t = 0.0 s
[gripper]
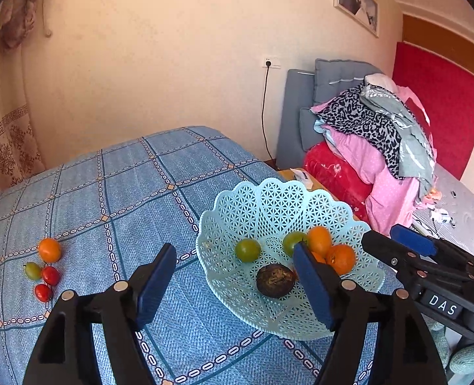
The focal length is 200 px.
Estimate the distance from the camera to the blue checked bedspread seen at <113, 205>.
~29.2 cm
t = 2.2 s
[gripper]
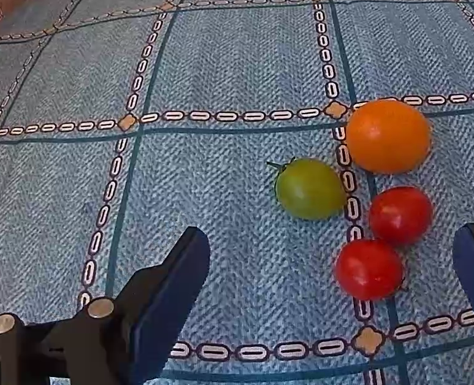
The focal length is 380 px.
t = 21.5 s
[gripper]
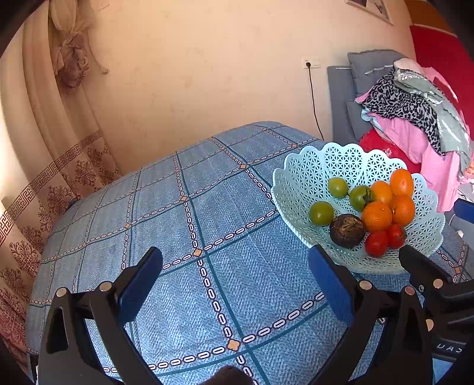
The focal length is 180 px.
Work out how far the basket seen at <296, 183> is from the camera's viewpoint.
~22.6 cm
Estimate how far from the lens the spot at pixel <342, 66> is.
~100.3 cm
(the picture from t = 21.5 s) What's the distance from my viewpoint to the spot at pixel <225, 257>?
~21.2 cm
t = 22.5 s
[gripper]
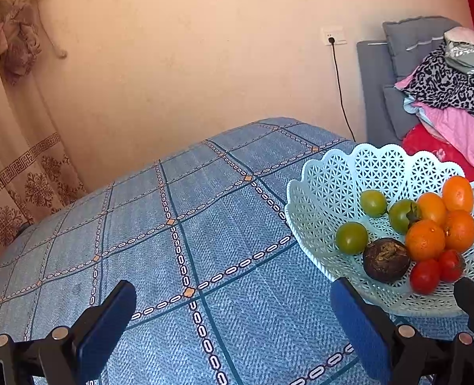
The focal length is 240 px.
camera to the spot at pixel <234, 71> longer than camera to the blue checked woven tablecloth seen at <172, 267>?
yep
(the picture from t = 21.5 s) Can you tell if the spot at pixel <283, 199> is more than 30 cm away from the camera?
nope
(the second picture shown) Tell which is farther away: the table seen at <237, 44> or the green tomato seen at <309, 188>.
the table
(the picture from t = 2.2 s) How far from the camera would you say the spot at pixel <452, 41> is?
~22.1 cm
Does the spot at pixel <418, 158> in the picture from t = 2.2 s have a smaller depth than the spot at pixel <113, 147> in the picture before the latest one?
yep
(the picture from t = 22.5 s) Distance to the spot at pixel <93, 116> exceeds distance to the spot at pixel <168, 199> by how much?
~58.4 cm
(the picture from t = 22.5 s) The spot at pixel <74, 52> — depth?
~79.1 cm
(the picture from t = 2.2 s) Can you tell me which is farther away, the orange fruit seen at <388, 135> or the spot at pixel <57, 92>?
the spot at pixel <57, 92>
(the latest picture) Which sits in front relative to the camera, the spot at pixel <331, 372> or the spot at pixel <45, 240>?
the spot at pixel <331, 372>
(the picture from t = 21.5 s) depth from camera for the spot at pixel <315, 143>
~35.9 cm
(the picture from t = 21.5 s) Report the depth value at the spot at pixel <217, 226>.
~25.5 cm
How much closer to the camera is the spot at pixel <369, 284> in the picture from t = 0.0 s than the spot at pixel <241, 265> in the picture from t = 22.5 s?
6.7 cm
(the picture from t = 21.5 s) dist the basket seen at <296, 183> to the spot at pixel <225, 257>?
~12.9 cm
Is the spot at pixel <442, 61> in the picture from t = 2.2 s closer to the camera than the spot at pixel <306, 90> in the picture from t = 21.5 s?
yep
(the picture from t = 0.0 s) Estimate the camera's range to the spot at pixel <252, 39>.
~101.3 cm
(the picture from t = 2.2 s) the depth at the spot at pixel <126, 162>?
~21.0 cm
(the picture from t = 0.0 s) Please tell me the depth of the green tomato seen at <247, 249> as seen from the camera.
~22.0 cm
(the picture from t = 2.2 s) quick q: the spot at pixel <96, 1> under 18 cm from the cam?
nope
